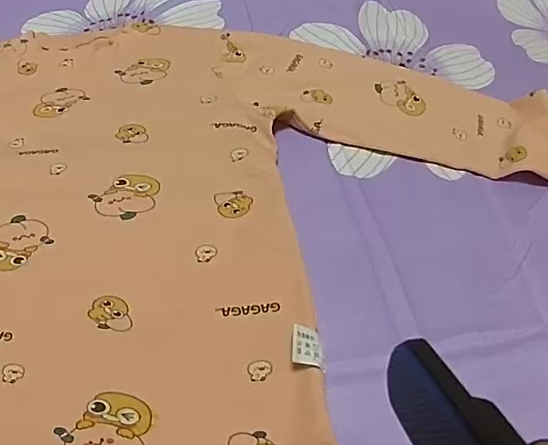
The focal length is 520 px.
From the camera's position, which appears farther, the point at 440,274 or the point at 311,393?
the point at 440,274

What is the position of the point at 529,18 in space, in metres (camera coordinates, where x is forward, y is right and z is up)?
(0.584, 0.347, 0.256)

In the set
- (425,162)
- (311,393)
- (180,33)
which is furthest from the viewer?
(180,33)

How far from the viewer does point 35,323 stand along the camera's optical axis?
10.46 inches

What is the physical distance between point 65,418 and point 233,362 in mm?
92

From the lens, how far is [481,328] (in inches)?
11.48

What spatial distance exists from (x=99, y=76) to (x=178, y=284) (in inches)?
9.10

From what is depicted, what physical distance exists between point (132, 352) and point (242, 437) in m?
0.075

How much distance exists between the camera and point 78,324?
0.887 ft

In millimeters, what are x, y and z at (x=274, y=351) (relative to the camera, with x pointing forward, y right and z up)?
(270, 1, -68)

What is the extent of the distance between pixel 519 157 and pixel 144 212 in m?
0.296

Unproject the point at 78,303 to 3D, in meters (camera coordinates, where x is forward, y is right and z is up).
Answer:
(0.279, -0.111, -0.048)

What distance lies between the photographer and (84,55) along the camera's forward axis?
0.446 m

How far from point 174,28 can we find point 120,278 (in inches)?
11.59

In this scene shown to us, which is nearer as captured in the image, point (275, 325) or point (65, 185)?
point (275, 325)

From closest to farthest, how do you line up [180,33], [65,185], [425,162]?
[65,185], [425,162], [180,33]

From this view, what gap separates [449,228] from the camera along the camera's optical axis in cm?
34.5

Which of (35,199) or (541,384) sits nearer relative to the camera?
(541,384)

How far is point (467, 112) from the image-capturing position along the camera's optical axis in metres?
0.433

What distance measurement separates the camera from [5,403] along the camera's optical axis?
0.756 ft

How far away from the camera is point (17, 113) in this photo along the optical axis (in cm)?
38.2

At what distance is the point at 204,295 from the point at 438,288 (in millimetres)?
144

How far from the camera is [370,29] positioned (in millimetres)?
511
